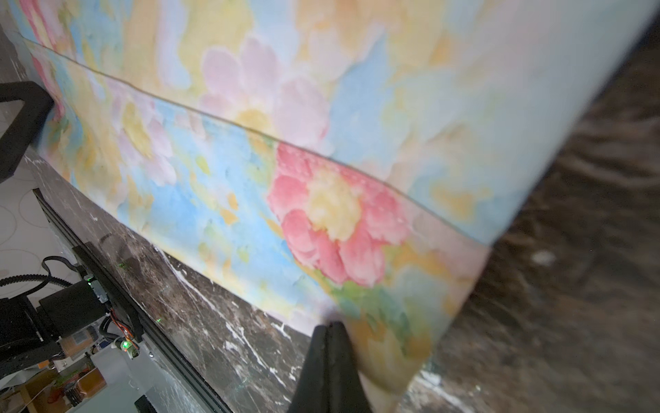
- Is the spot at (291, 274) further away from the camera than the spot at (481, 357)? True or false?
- true
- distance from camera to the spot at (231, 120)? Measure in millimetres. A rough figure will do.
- 82 millimetres
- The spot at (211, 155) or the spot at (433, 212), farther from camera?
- the spot at (211, 155)
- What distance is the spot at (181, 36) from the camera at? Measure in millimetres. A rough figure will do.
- 82 millimetres
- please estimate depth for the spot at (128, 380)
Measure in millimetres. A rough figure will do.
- 634 millimetres
